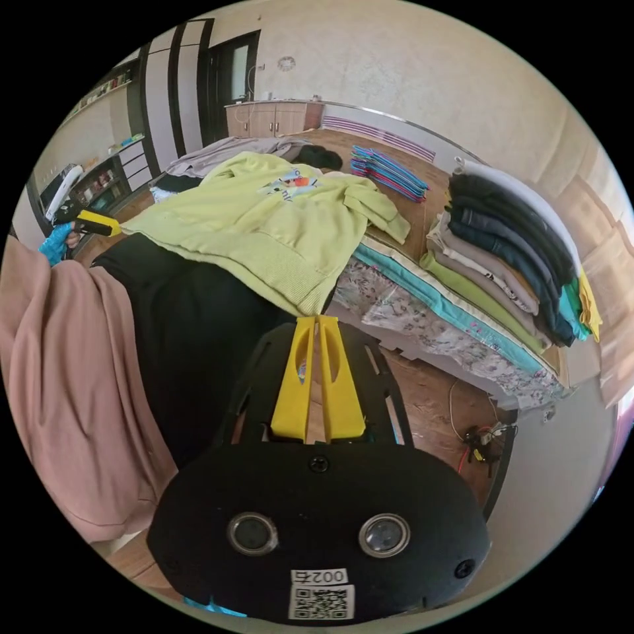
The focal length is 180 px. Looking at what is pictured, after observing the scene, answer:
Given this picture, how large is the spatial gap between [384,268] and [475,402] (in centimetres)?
135.9

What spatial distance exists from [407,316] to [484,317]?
0.308 meters

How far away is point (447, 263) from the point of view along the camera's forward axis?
0.482 m

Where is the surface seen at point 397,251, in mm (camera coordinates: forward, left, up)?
(547, -257, 223)

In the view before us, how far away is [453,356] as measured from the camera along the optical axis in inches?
29.63

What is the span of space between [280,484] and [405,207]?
3.298 feet

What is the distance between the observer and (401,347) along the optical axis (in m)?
1.024

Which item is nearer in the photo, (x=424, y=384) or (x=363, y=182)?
(x=363, y=182)

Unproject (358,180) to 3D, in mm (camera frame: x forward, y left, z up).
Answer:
(628, -162, 574)

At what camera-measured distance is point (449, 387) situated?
106.4 centimetres

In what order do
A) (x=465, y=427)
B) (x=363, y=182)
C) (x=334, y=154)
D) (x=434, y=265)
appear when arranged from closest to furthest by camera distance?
(x=434, y=265), (x=363, y=182), (x=334, y=154), (x=465, y=427)

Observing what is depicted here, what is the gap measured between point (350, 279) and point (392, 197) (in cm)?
52.9

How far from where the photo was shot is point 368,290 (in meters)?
0.683

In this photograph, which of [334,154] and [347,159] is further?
[347,159]

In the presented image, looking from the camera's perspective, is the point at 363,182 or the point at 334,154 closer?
the point at 363,182

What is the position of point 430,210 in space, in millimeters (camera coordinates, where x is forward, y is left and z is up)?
(788, -600, 589)

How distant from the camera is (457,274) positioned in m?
0.484

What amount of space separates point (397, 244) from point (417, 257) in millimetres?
80

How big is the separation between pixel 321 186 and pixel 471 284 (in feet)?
2.055

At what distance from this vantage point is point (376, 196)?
509 mm

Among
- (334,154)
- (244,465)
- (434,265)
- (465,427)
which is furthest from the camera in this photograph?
(465,427)

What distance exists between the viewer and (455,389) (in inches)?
41.74

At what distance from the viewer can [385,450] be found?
0.154 ft
